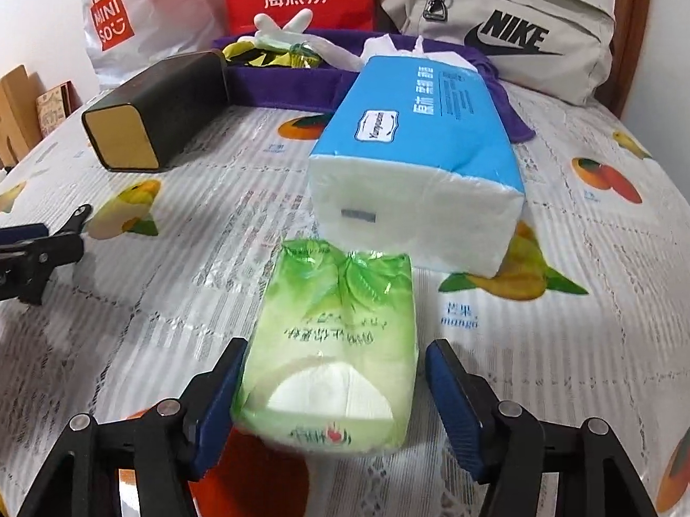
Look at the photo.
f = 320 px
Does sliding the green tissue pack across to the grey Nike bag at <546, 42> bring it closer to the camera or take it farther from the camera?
Farther

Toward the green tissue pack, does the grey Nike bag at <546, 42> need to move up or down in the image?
Down

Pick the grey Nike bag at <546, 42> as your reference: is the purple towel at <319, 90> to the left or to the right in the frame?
Left

